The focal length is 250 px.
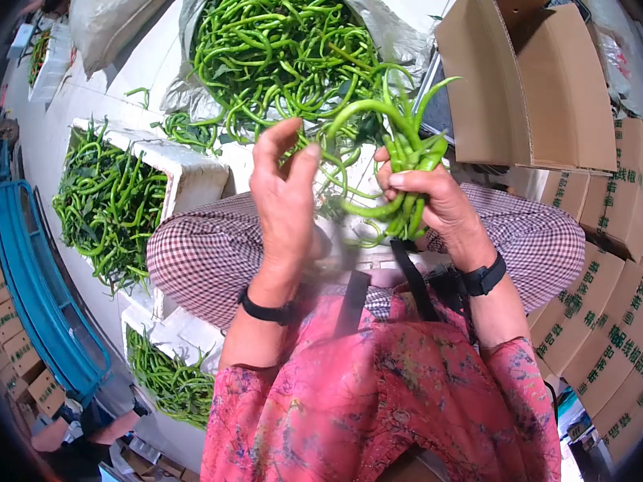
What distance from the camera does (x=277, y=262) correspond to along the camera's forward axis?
0.23 meters

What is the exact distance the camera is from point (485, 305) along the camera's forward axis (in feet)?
0.86

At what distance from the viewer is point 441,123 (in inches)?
18.65

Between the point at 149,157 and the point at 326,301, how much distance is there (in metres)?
0.47

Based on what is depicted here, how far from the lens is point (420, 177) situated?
0.754ft

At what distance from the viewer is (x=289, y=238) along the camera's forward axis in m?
0.22

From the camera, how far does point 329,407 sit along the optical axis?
7.92 inches

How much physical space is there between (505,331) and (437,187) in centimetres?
22.1

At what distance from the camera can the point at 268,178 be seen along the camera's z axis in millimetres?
221

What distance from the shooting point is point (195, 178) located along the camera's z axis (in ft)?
1.58

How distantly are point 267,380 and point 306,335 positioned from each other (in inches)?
4.44

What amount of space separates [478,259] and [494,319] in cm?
8.9

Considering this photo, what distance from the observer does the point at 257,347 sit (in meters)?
0.28

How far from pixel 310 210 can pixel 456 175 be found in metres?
0.56

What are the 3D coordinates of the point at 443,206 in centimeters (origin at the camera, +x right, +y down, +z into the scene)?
(13.0, -3.6, 23.9)

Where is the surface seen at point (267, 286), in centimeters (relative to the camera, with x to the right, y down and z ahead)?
(-5.5, 4.7, 24.8)

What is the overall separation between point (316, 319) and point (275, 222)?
21.8cm

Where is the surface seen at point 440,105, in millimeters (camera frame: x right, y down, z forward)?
(276, -312, 462)
